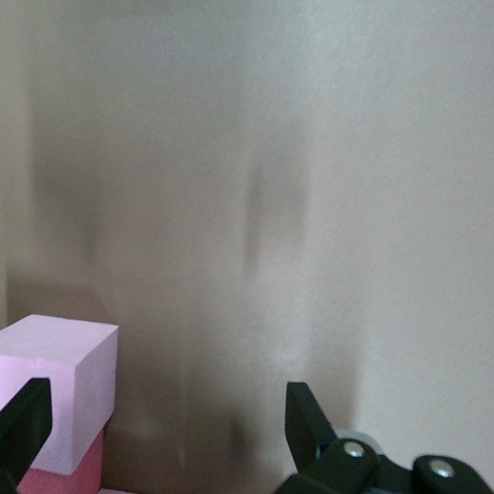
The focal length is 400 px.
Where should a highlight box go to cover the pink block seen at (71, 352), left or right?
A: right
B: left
B
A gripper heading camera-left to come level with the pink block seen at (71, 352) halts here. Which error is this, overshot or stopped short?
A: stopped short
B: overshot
A
